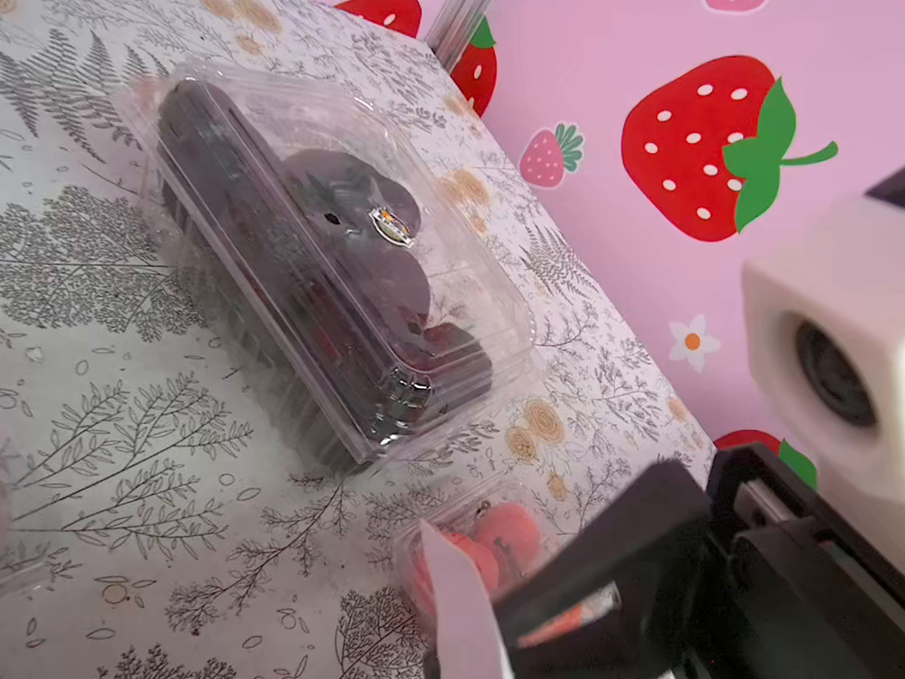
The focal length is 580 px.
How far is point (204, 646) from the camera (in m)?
0.218
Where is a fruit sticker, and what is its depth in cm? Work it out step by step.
Position in the image: (708, 135)
Opposite edges: (670, 82), (769, 206)
Size in pixels = sqrt((769 - 670)^2 + (206 - 82)^2) = 159 px
Physical size: about 16.5 cm
Depth = focal length * physical size / size in pixels = 580 * 16.5 / 159 = 60.2 cm
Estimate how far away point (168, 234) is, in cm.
30.7
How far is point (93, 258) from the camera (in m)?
0.272
